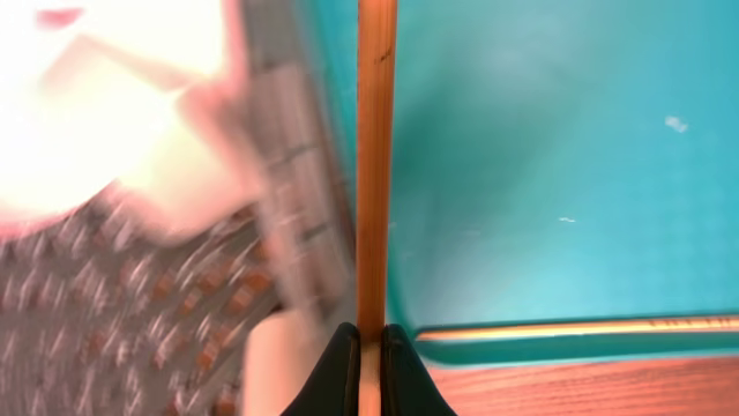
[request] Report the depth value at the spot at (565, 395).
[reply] About 31.1 centimetres.
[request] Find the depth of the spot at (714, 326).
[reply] It's about 26.4 centimetres away.
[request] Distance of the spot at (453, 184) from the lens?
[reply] The spot at (453, 184) sits about 27.8 centimetres away.
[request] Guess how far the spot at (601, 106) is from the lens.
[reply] 24.3 centimetres or so.
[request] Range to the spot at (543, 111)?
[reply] It's 25.1 centimetres away.
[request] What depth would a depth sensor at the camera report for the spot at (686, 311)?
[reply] About 26.7 centimetres from the camera.
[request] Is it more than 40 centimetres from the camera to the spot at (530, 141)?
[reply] No
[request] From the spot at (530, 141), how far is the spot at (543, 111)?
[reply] Around 2.1 centimetres.
